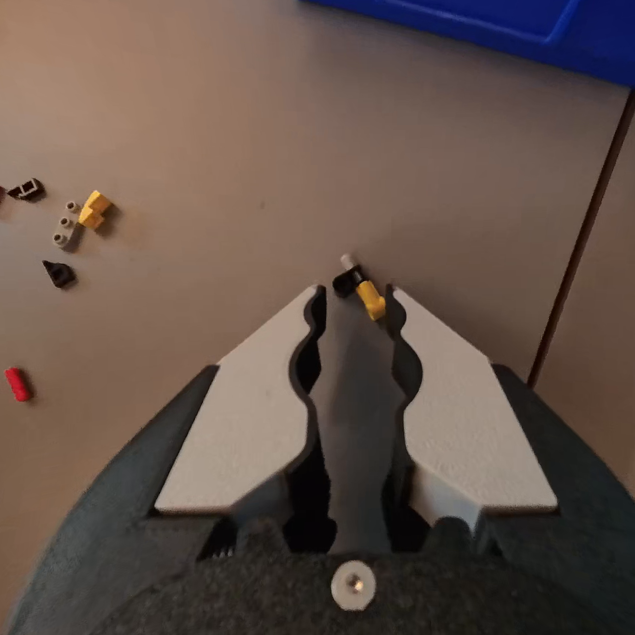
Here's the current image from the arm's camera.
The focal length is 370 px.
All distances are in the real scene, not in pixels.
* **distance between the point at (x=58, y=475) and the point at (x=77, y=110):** 17.4 cm
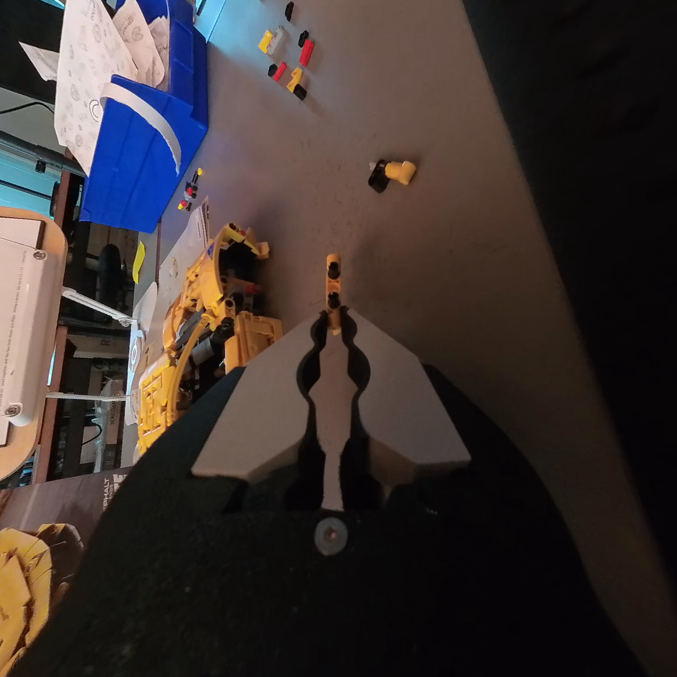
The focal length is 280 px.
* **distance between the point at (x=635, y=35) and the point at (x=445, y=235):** 7.1 cm
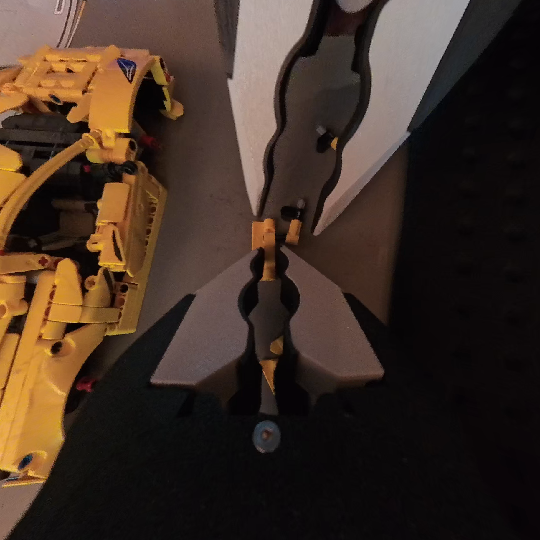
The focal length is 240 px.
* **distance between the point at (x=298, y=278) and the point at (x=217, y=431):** 6.7 cm
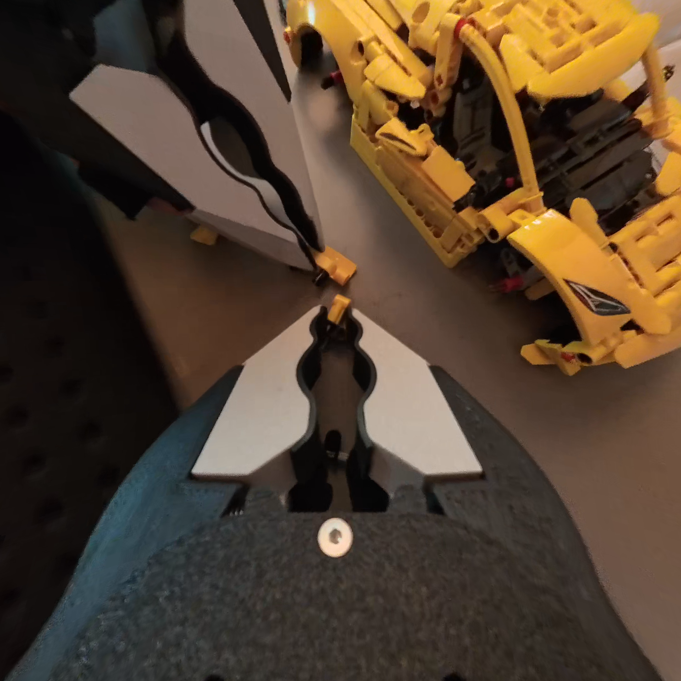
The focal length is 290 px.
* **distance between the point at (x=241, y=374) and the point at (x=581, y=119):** 19.3 cm
